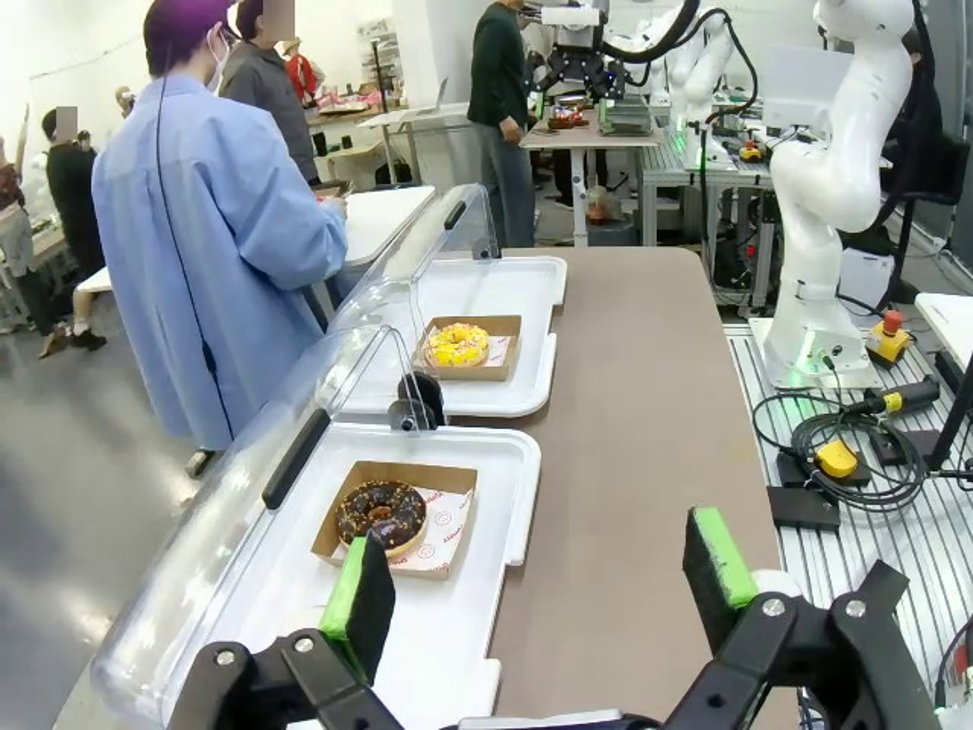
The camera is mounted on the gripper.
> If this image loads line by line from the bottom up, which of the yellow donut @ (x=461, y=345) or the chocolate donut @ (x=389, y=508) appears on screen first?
the chocolate donut
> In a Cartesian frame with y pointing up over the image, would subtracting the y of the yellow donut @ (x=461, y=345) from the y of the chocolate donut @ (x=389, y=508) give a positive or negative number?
negative
